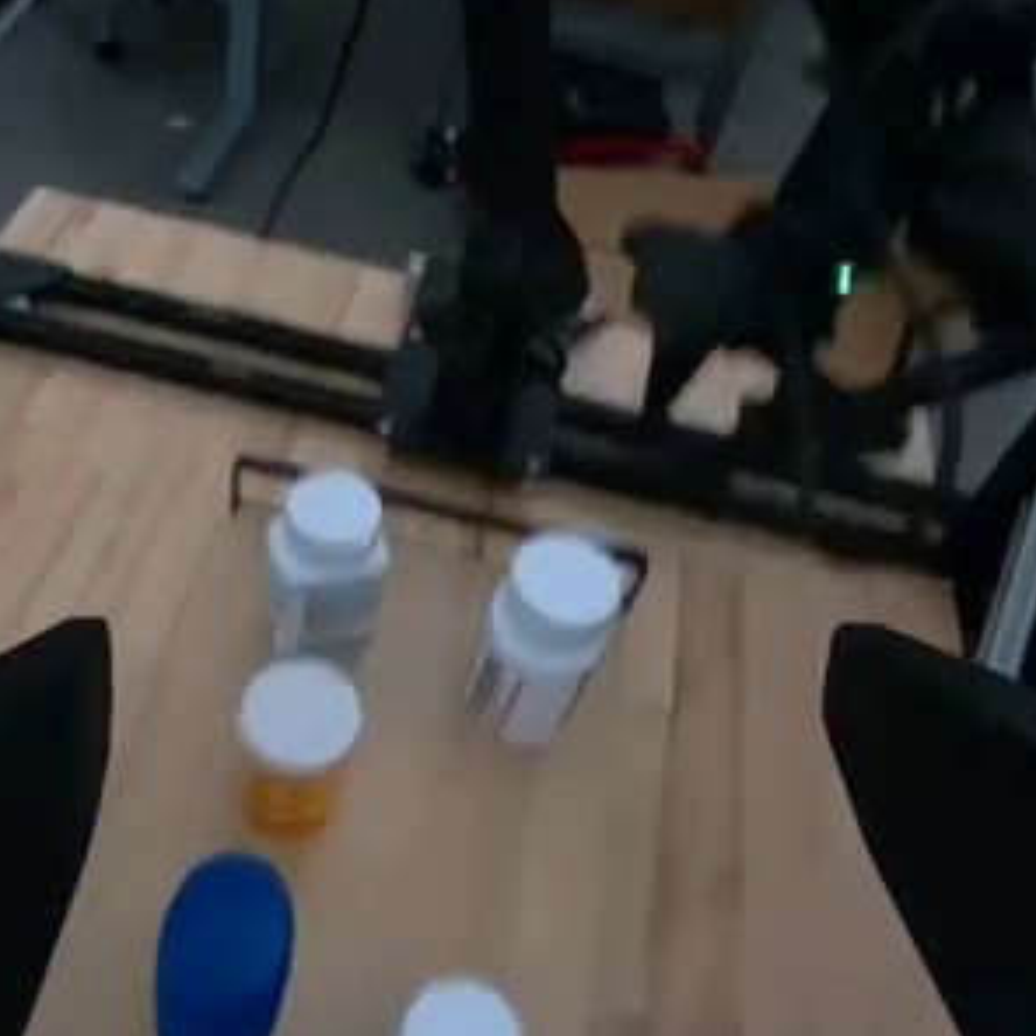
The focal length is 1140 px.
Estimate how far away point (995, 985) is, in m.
0.08
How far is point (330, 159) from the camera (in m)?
2.75
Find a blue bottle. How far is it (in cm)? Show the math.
Pixel: (229, 918)
Endpoints: (160, 963), (285, 977)
Size in the image = sqrt((285 - 160)**2 + (977 - 963)**2) = 126 px
Actual size ~ 3.7 cm
Depth = focal length * actual size / size in the image = 1140 * 3.7 / 126 = 33.5 cm
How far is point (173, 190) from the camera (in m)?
2.57
